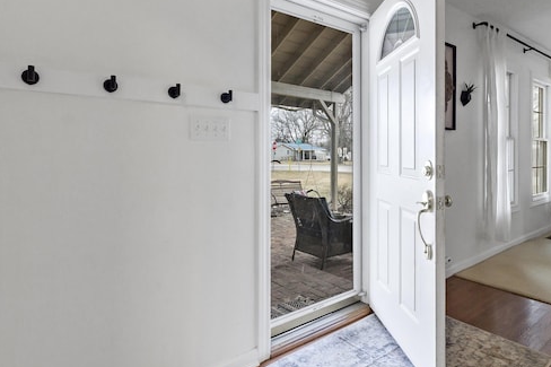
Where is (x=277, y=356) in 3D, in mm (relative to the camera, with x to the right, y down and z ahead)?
(12, 945, 1915)

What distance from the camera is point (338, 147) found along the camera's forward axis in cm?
247

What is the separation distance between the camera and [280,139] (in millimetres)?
2153

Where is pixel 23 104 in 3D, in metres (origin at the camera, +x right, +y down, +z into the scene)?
(-0.90, -0.29, 1.24)

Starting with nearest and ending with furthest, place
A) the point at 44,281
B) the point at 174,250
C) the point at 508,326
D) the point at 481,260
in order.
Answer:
1. the point at 44,281
2. the point at 174,250
3. the point at 508,326
4. the point at 481,260

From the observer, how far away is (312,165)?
2.36m

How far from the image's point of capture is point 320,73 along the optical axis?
7.68 feet

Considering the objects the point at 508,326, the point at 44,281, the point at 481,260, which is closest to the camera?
the point at 44,281

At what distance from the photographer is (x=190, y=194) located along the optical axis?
1.61 meters

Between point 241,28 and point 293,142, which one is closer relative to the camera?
point 241,28

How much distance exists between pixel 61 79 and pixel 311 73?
4.87 feet

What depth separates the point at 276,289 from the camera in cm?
227

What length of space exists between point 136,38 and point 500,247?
414 cm

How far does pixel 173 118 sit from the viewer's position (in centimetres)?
154

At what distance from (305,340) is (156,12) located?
190 cm

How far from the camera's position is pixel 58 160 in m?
1.31

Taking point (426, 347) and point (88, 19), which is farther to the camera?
point (426, 347)

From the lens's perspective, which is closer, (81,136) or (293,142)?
(81,136)

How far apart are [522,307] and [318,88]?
2184mm

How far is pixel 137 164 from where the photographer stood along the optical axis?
147cm

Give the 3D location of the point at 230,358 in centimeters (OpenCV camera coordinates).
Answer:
(-22, 88, 176)

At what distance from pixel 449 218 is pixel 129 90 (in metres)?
2.85

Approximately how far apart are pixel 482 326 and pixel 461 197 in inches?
52.3
